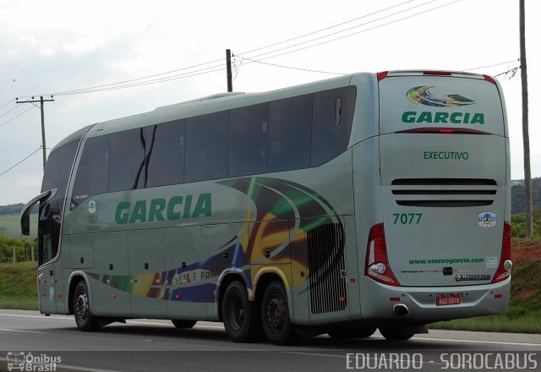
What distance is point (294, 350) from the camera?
1755cm

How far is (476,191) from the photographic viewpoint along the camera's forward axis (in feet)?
56.7

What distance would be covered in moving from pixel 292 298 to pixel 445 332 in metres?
4.39

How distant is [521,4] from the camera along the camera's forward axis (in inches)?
1371

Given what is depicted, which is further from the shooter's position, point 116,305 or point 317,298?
point 116,305

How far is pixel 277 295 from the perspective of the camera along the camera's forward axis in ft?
61.9

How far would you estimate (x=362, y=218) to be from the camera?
55.3 feet

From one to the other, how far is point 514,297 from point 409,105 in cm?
1175

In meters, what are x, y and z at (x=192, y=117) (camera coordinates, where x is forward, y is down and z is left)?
(21.39, -1.31, 1.49)

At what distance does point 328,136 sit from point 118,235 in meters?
7.43

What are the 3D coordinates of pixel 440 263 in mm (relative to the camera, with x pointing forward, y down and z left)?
(16984, 1171, -2579)

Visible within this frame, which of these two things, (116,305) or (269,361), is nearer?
(269,361)

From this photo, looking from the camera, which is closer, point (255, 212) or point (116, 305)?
point (255, 212)

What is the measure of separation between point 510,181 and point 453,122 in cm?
156

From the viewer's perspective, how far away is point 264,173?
19.1 m

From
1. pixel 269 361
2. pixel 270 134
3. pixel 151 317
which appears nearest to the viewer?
pixel 269 361

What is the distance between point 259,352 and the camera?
17.4 m

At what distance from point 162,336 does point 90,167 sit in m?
4.52

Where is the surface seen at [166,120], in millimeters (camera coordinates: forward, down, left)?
(22250, -1300, 2071)

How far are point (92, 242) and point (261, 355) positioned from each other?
880 centimetres

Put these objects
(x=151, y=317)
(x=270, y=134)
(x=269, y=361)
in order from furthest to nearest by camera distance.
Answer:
(x=151, y=317) > (x=270, y=134) > (x=269, y=361)

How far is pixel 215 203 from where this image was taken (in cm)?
2045

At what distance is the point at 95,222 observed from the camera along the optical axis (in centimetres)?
2445
